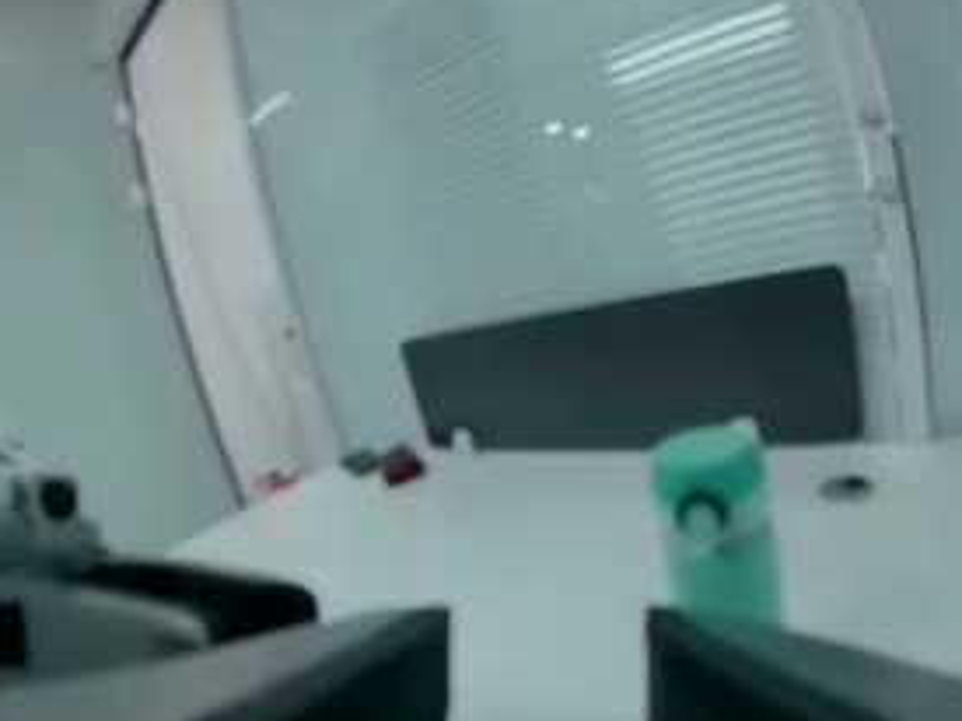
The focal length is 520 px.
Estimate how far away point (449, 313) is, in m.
0.98
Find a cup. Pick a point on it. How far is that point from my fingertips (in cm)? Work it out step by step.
Where the fingertips would meet: pixel (504, 604), depth ≈ 10.7 cm
Cup: pixel (715, 516), depth ≈ 22.4 cm
Ahead = object depth - fingertip depth = 22.4 - 10.7 = 11.7 cm
Right of the fingertips ≈ 8.6 cm
Down from the fingertips ≈ 1.8 cm
Total distance = sqrt(ahead^2 + right^2 + down^2) = sqrt(11.7^2 + 8.6^2 + 1.8^2) = 14.6 cm
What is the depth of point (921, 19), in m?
0.47
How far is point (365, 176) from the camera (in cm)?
101.8
